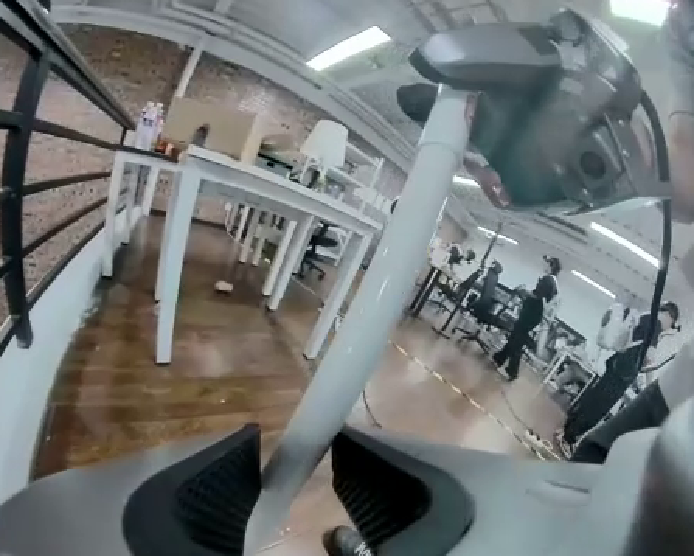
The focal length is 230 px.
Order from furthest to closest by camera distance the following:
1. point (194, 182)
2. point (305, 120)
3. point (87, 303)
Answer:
point (305, 120)
point (87, 303)
point (194, 182)

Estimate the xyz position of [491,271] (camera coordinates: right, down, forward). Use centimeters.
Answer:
(211.0, -14.1, 332.9)

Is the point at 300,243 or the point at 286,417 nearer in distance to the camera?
the point at 286,417

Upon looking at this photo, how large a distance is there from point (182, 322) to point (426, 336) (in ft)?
8.182

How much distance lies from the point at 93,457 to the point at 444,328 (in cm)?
353.5

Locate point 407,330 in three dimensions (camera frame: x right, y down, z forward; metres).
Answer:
(0.683, 0.563, 2.593)

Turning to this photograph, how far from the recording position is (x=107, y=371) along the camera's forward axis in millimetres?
494

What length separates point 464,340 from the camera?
3441mm

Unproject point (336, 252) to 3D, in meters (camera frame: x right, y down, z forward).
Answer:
(-0.194, -0.477, 4.378)

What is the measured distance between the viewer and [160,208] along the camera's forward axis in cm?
268.1

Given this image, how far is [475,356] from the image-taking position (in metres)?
2.947

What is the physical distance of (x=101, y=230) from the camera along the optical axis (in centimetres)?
99.4

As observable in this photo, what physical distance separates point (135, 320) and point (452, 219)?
6399 millimetres

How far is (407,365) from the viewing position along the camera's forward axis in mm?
1740

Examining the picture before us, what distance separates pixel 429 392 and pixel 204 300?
1.602 m

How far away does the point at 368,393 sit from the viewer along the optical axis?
1190 mm

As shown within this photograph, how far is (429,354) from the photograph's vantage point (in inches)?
85.09

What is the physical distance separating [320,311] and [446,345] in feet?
5.633

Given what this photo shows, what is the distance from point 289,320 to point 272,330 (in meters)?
0.214

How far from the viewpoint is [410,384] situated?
58.54 inches

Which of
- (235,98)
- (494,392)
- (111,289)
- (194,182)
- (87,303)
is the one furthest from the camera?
(235,98)

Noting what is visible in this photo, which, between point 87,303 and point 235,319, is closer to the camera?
point 87,303
